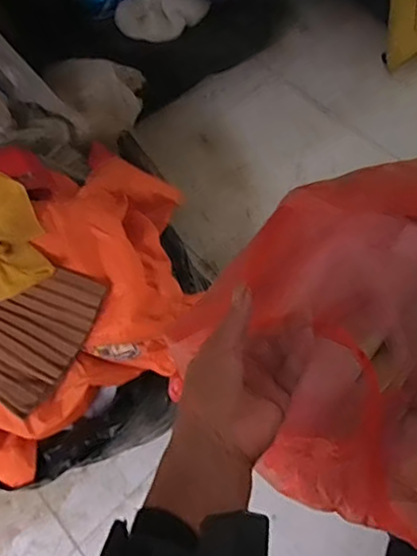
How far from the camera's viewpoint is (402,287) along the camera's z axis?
47.4 cm

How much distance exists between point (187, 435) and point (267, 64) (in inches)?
53.75

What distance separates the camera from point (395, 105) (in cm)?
141.2

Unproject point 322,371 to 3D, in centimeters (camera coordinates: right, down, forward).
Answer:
(9.9, 7.9, 46.6)

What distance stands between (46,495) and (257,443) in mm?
929

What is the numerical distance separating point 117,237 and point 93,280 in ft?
0.291

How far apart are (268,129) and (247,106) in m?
0.089

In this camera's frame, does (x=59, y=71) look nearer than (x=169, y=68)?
Yes

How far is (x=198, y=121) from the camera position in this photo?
142.8cm

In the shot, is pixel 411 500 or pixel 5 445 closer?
pixel 411 500

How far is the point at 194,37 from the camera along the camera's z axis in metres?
1.361

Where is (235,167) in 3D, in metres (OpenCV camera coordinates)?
(0.072, -0.297, 1.407)

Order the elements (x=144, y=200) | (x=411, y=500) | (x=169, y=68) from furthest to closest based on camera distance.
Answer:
(x=169, y=68)
(x=144, y=200)
(x=411, y=500)

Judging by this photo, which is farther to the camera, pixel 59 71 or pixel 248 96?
pixel 248 96

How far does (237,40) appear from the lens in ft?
4.659

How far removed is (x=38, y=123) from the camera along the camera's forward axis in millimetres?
1149

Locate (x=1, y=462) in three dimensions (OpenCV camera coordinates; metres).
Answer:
(-0.314, 0.278, 0.888)

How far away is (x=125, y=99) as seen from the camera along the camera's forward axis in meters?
1.180

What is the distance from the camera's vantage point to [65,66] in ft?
3.693

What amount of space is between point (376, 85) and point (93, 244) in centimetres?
96.8

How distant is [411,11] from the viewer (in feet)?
4.365

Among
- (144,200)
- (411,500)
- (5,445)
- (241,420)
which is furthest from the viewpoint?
(144,200)

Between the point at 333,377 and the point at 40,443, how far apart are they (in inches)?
24.24
